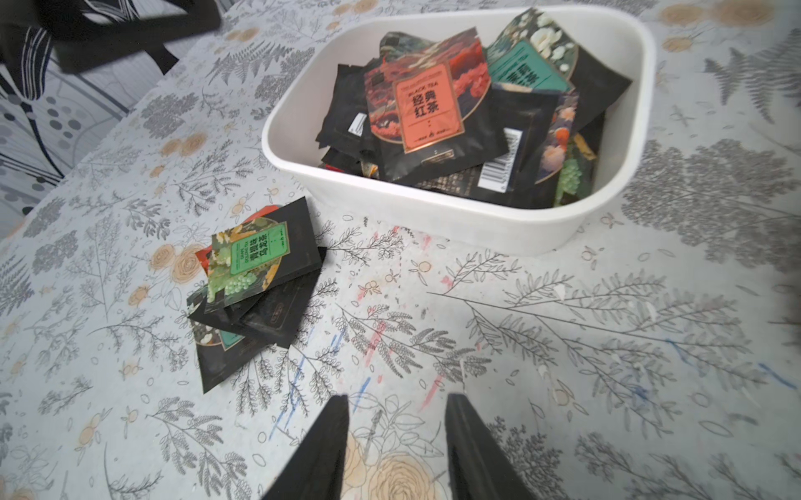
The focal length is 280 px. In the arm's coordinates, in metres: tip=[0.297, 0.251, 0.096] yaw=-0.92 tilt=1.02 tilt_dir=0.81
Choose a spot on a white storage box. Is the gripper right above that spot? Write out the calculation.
White storage box: pixel (471, 224)
Spot straight below the gripper: (433, 419)
Gap right in the image ≈ 0.034 m
Gap up in the image ≈ 0.090 m
Image right, in the arm's axes = (cos(yaw), sin(yaw)) = (cos(-0.92), sin(-0.92)) = (0.606, -0.796)
Image up, in the arm's axes = (-sin(yaw), cos(yaw)) = (0.796, 0.606)
Move = gap right · image right + gap up · image up = 0.034 · (0.606, -0.796) + 0.090 · (0.796, 0.606) = (0.092, 0.027) m
Target = tip + move = (0.297, 0.251) + (0.092, 0.027) = (0.389, 0.278) m
Length of the move = √(0.092² + 0.027²) = 0.096 m
Lined up (within 0.02 m)? 0.096 ≥ 0.02, so no
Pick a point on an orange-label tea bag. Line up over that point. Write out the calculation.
Orange-label tea bag: pixel (429, 113)
Spot straight below the gripper: (433, 419)
Gap right in the image ≈ 0.018 m
Gap up in the image ≈ 0.154 m
Image right, in the arm's axes = (cos(yaw), sin(yaw)) = (cos(-0.92), sin(-0.92)) = (0.606, -0.796)
Image up, in the arm's axes = (-sin(yaw), cos(yaw)) = (0.796, 0.606)
Move = gap right · image right + gap up · image up = 0.018 · (0.606, -0.796) + 0.154 · (0.796, 0.606) = (0.133, 0.079) m
Target = tip + move = (0.297, 0.251) + (0.133, 0.079) = (0.430, 0.330) m
Length of the move = √(0.133² + 0.079²) = 0.155 m
Lined up before the move (within 0.02 m)? 0.155 ≥ 0.02, so no
